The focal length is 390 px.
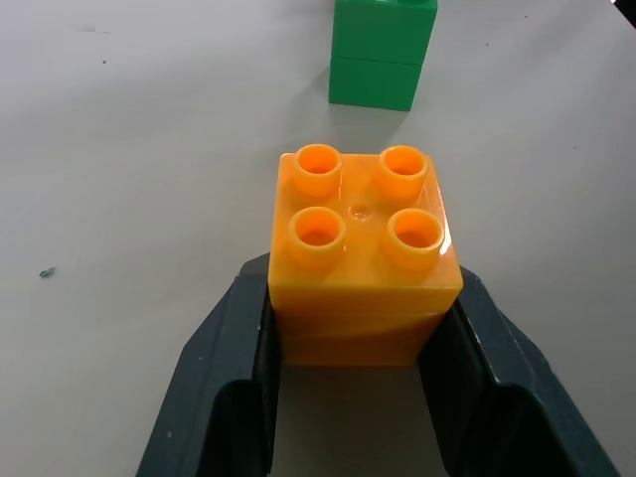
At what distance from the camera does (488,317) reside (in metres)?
0.068

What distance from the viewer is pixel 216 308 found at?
0.070m

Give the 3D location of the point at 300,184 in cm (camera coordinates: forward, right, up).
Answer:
(7.7, -0.3, 1.1)

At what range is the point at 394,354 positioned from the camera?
0.081m

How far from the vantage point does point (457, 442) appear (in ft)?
0.220

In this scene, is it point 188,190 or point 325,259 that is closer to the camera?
point 325,259

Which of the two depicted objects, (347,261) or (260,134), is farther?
(260,134)

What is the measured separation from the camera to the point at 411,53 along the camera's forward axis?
129 mm

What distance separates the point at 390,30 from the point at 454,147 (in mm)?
43

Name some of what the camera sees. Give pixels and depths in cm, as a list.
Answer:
- green cube (383, 51): 12.9 cm
- orange cube (363, 249): 6.9 cm

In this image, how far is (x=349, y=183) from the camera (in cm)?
8.0

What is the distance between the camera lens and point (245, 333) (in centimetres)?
6.3

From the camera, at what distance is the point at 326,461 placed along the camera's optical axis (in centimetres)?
7.0

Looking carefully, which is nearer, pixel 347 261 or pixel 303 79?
pixel 347 261

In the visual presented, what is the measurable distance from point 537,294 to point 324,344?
2.10 inches

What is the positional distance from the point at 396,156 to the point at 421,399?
0.048m

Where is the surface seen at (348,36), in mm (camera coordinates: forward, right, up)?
(127, 10, 66)

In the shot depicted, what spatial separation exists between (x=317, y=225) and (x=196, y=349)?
1.13 inches
